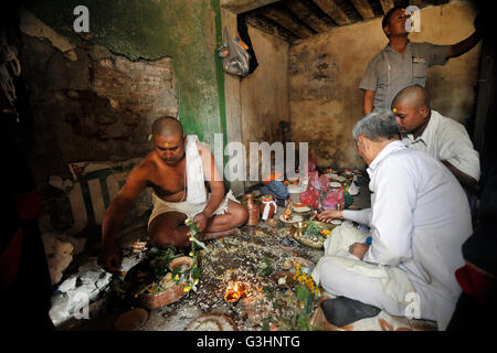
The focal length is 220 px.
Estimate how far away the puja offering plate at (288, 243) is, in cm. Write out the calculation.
Edge pixels: (279, 242), (296, 242)
Physical size ≈ 22.3 cm
Size in pixels = 296 − 279 = 17 px
Depth = focal length × physical size ÷ size in pixels = 220 × 22.3 ÷ 17 = 288.6 cm
